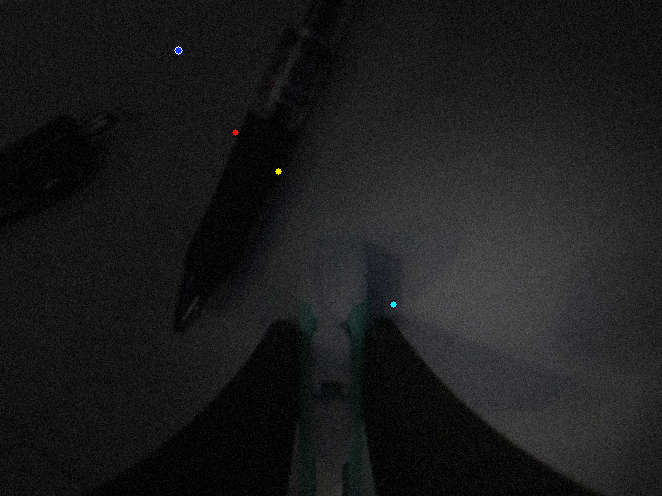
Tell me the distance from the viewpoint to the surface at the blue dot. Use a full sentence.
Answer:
The surface at the blue dot lies at roughly 11 cm from the camera.
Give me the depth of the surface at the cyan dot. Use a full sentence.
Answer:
The depth of the surface at the cyan dot is 12 cm.
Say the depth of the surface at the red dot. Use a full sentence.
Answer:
The estimated depth of the surface at the red dot from the camera is 12 cm.
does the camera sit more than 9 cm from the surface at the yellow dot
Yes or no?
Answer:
Yes
